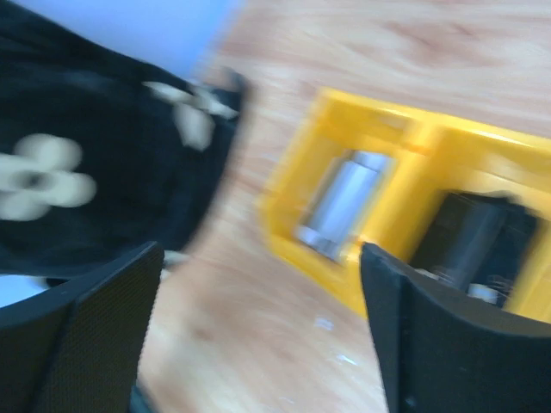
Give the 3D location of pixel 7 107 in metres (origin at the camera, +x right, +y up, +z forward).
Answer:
(-0.275, 0.101, 0.376)

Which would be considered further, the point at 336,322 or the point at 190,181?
the point at 190,181

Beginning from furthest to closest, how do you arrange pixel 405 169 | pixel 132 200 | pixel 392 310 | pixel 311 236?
pixel 132 200
pixel 311 236
pixel 405 169
pixel 392 310

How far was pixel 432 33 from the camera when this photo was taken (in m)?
0.403

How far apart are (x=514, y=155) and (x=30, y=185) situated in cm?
45.9

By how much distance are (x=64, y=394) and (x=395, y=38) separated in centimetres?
46.1

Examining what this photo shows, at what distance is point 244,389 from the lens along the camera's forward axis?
396 mm

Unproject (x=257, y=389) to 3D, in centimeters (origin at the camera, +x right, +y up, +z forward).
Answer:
(-1.8, -19.2, 38.8)

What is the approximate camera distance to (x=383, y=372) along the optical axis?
0.120 m

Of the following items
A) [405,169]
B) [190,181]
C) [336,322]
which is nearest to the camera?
[405,169]

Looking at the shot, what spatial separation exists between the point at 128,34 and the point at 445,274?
61.7 cm

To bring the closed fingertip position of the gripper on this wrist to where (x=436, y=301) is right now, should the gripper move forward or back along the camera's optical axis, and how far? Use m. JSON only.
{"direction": "back", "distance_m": 0.063}

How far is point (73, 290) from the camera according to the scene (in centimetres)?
9.4

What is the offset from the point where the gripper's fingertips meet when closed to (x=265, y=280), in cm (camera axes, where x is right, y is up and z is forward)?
(-0.5, -6.6, 27.7)

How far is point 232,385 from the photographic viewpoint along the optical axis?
1.335ft

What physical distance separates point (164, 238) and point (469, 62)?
1.364ft

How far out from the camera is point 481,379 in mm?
63

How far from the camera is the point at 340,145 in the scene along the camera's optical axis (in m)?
0.414

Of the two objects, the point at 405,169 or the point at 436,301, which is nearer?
the point at 436,301

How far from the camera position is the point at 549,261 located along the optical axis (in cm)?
21.9

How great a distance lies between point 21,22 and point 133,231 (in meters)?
0.267

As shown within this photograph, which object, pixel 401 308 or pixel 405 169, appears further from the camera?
pixel 405 169

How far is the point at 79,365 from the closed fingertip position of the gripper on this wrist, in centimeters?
7.6

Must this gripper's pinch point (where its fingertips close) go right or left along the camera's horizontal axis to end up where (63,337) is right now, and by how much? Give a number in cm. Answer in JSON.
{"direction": "left", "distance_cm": 4.1}

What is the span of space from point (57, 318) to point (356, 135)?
0.365m

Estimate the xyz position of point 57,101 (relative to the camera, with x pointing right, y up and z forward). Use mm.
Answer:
(-244, 117, 410)

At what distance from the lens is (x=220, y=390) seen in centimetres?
41.3
